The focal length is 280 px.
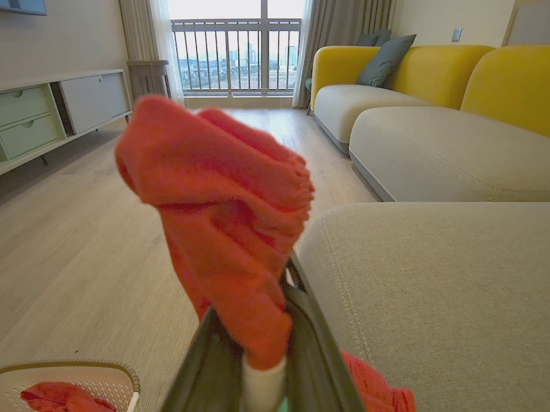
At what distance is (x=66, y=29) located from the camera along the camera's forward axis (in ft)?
6.826

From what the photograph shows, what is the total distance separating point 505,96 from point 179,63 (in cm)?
358.5

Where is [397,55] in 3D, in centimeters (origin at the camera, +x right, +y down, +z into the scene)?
(98.7, -121.5, 231.2)

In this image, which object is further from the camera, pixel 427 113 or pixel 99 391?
pixel 427 113

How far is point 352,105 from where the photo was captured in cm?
180.0

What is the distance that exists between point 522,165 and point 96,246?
1.363 metres

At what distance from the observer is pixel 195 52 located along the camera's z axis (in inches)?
144.93

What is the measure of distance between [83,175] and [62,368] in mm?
1463

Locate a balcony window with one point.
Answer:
(235,51)

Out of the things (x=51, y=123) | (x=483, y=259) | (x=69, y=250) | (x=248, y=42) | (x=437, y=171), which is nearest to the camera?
(x=483, y=259)

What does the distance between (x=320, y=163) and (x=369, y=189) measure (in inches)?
17.53

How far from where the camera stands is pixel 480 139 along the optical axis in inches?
38.27

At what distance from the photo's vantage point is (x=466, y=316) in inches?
12.07

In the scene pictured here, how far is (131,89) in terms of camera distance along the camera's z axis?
126.37 inches

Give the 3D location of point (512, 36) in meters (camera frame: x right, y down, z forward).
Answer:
(1.433, -1.026, 1.717)

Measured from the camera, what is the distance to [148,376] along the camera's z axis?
604mm

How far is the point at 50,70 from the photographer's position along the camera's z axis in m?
1.923

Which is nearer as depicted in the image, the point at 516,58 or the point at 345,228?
the point at 345,228
